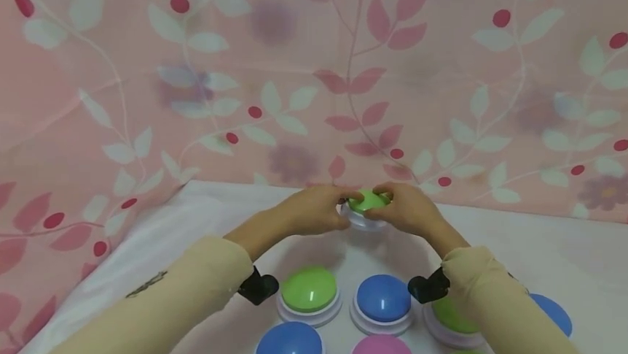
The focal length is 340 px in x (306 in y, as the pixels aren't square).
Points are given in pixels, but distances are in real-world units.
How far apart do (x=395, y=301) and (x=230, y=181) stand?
0.410 meters

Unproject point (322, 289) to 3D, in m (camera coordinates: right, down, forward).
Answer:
(0.013, 0.169, 0.477)

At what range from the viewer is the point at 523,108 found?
1.589 feet

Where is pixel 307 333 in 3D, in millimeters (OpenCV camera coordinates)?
(-6, 198, 408)

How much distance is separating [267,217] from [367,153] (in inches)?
10.79

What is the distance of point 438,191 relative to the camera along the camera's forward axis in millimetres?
623

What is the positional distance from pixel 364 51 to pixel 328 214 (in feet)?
0.871

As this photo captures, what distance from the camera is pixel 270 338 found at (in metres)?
0.408

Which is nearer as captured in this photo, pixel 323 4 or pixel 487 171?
pixel 323 4

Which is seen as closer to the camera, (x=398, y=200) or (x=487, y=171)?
(x=398, y=200)

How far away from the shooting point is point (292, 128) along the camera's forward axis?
60.5 centimetres

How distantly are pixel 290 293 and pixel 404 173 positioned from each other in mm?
297

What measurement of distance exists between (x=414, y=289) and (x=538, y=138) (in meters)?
0.353

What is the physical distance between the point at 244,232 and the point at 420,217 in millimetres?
206

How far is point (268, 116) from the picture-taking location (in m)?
0.604

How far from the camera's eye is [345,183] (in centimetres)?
65.2

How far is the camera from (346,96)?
1.768 ft

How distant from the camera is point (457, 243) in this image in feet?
1.236

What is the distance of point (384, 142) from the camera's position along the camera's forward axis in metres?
0.581

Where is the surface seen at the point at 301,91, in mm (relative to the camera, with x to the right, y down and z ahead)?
(-19, -154, 554)
